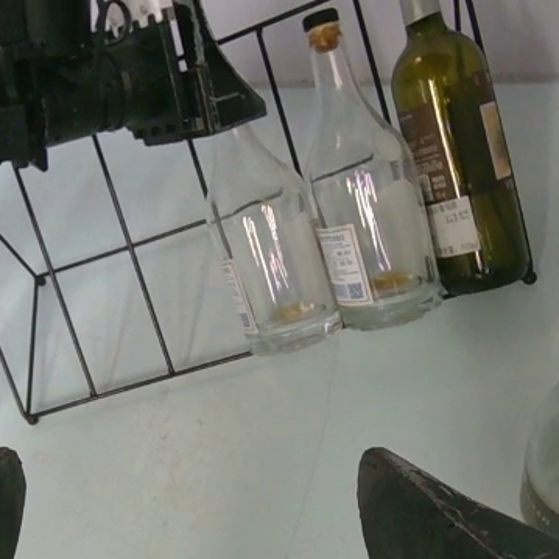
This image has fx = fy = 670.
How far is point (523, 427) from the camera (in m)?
0.536
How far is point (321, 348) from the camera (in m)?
0.639
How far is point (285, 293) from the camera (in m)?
0.570
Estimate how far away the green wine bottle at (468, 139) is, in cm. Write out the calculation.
True span ~ 6.9 cm
Opposite edges: (414, 152), (502, 131)
Apparent span = sqrt((502 - 414)**2 + (152 - 131)**2) = 90 px
Distance from the camera = focal length * true span / apparent span = 670 * 6.9 / 90 = 51.4 cm
